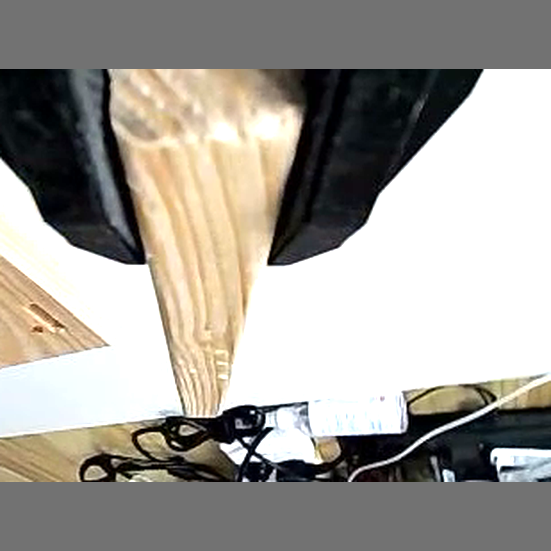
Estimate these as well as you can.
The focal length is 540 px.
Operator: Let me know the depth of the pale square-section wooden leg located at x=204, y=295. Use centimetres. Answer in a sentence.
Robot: Its depth is about 10.5 cm.
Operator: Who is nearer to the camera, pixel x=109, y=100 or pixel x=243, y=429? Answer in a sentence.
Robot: Pretty sure it's pixel x=109, y=100.
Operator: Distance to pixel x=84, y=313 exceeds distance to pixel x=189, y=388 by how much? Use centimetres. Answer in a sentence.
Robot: I'd say 21.6 cm.
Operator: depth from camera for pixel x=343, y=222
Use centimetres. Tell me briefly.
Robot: 8.1 cm or so.
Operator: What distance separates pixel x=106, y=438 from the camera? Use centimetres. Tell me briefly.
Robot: Maybe 66.3 cm.
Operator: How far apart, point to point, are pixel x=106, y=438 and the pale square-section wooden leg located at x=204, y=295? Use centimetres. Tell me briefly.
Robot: Straight line: 62.6 cm.
